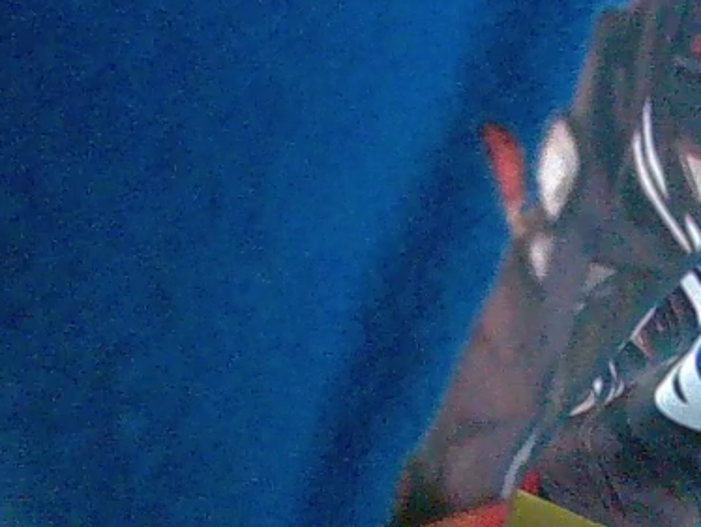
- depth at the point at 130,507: 5.8 cm
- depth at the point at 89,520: 5.7 cm
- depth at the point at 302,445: 6.3 cm
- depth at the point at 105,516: 5.8 cm
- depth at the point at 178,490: 5.9 cm
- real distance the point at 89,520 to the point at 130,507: 0.3 cm
